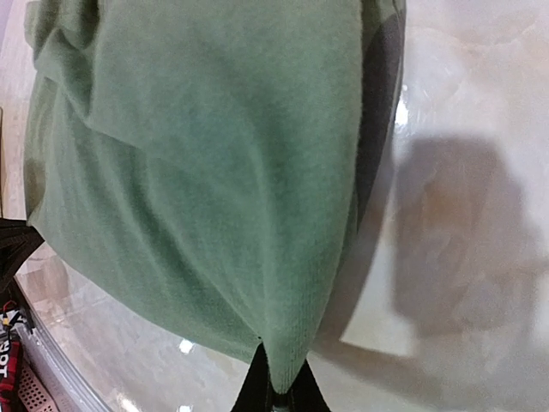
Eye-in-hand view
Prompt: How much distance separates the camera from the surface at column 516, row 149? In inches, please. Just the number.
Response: 2.4

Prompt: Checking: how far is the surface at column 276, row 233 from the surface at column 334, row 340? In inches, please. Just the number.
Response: 1.8

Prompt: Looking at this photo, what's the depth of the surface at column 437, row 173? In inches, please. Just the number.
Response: 2.9

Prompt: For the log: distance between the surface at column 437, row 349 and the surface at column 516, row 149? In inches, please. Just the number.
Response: 2.6

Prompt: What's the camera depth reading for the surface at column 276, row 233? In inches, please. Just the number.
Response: 3.4

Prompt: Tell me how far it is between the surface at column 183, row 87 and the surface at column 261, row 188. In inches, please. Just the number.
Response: 2.1

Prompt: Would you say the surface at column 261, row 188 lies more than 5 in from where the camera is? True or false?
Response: false

